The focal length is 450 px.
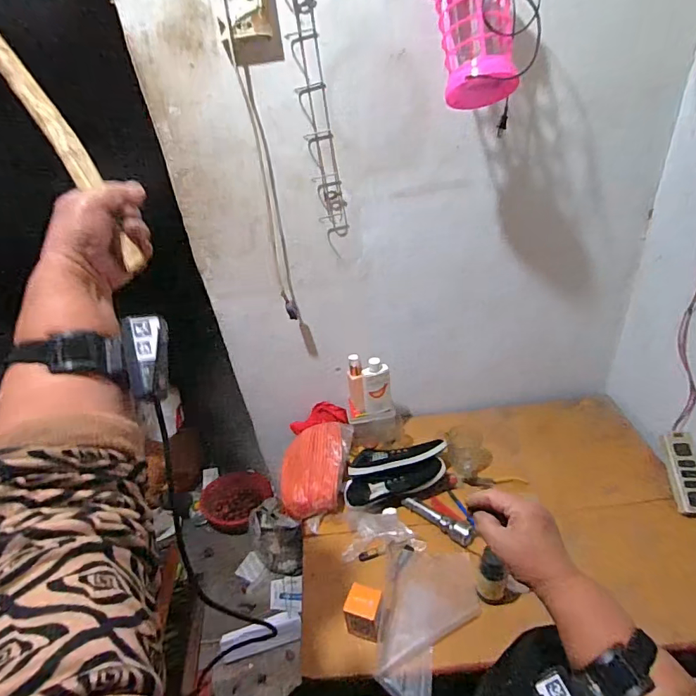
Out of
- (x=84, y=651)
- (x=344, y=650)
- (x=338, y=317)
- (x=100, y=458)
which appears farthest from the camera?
(x=338, y=317)

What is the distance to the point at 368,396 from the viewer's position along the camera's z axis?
111.8cm

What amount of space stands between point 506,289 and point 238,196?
0.640 meters

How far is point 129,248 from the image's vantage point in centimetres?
42.8

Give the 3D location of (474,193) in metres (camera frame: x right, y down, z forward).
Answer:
(0.265, -0.322, 0.962)

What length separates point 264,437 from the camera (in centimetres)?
123.5

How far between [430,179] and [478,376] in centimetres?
53.1

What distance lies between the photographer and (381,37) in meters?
0.791

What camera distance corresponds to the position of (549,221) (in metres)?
1.012

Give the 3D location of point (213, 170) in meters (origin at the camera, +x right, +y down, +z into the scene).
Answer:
(-0.254, -0.335, 0.873)

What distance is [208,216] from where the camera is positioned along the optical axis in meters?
0.913

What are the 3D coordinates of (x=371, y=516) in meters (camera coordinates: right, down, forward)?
(0.053, 0.376, 0.995)

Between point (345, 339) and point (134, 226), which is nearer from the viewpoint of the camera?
point (134, 226)

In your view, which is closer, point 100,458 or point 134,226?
point 100,458

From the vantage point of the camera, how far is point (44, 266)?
1.276 ft

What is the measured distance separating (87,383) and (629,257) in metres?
1.170

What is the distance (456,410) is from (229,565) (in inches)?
33.75

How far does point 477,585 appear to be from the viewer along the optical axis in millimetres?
833

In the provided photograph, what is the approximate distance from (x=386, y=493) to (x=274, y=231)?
2.059 feet

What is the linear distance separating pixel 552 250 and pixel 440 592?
2.517 ft

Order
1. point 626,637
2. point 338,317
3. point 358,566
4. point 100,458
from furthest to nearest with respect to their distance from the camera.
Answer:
point 338,317 > point 358,566 > point 626,637 > point 100,458

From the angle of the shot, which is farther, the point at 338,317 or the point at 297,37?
the point at 338,317

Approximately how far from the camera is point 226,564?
4.616ft
